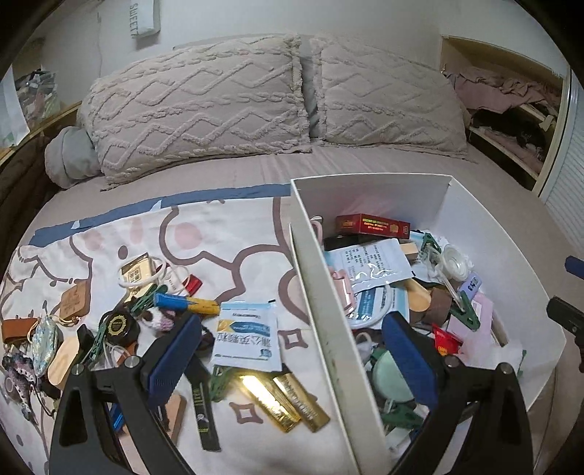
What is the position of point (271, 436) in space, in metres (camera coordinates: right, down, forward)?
(-0.018, 0.177, 0.158)

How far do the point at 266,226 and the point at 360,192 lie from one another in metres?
0.143

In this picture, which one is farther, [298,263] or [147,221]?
[147,221]

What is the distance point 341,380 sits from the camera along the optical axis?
145 millimetres

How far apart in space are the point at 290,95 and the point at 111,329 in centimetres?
66.4

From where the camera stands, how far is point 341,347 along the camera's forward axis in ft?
0.457

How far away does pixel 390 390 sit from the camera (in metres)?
0.136

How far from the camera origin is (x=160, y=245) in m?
0.305

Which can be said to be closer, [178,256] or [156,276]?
[156,276]

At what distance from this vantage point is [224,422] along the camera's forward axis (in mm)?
167

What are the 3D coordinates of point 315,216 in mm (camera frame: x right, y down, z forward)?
(33, -43, 285)

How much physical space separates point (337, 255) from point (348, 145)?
0.489m

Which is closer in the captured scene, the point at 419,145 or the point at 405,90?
the point at 405,90

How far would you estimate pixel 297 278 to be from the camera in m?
0.292

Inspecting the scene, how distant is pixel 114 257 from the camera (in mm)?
292

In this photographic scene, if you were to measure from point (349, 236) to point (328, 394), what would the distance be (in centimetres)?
19.2

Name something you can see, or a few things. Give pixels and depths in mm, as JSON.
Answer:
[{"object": "patterned cloth", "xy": [219, 234], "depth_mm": 317}]

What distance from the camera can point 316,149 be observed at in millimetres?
597
